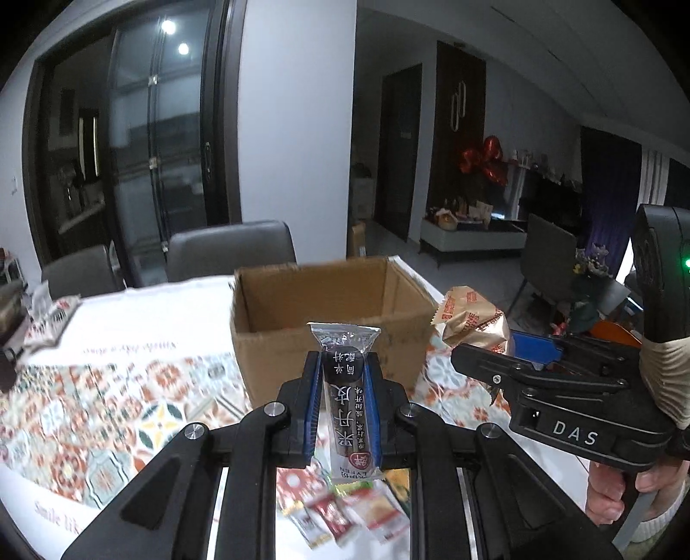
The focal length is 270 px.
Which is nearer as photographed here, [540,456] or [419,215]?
[540,456]

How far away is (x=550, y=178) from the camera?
257.1cm

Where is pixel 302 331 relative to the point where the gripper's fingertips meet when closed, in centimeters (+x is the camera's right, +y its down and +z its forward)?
(-3.8, 0.2, 12.3)

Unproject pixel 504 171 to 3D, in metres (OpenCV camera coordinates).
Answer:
(1.857, -1.384, 2.377)

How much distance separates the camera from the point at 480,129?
2110 millimetres

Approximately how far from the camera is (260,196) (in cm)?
128.9

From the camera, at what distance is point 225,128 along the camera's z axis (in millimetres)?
1039

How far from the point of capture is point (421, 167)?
8.002ft

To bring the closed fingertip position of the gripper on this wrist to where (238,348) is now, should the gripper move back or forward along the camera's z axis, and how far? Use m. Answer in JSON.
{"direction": "forward", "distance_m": 0.114}

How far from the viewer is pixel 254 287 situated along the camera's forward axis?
37.1 centimetres

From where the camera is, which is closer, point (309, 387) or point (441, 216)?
point (309, 387)

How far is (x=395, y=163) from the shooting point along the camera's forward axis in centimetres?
293.7

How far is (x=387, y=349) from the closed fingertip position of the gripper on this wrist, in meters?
0.179

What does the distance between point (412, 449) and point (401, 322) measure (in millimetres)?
221

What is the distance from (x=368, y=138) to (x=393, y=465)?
3.959 metres

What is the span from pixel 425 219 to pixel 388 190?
96.7 centimetres

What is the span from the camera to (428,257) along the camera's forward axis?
8.647 feet

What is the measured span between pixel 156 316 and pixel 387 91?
3.578m

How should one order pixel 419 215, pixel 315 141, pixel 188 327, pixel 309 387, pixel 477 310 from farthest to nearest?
pixel 419 215, pixel 315 141, pixel 188 327, pixel 477 310, pixel 309 387

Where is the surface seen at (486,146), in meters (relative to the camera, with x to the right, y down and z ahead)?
(1.536, -1.562, 2.200)

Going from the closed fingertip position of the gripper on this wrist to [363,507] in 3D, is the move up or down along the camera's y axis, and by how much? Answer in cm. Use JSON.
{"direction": "down", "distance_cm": 20.1}

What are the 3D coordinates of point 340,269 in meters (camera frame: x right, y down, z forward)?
(-0.001, -0.034, 0.395)

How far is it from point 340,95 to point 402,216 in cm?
203.1

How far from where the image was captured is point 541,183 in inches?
103.38

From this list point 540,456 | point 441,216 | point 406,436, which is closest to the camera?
point 406,436

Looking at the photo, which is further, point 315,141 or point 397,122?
point 397,122

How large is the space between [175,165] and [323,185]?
2.802 feet
